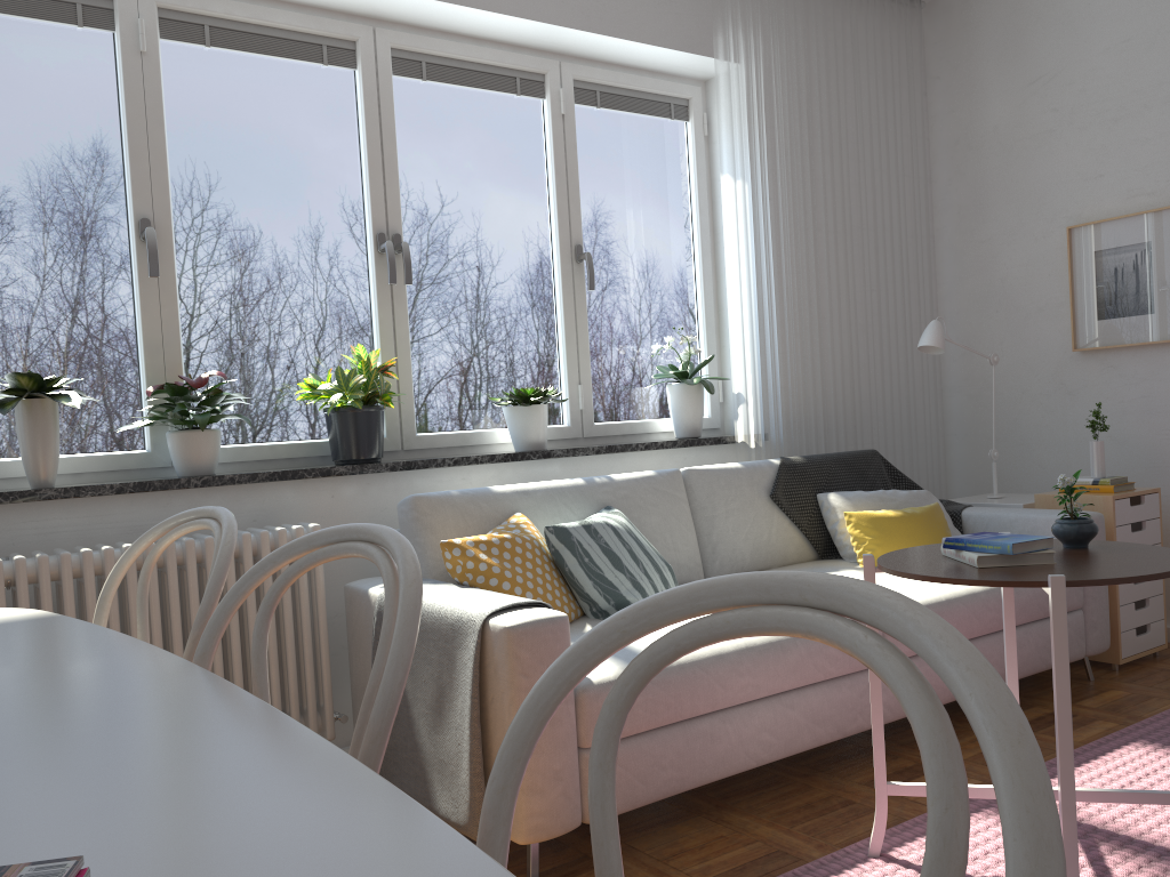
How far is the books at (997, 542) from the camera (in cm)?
213.6
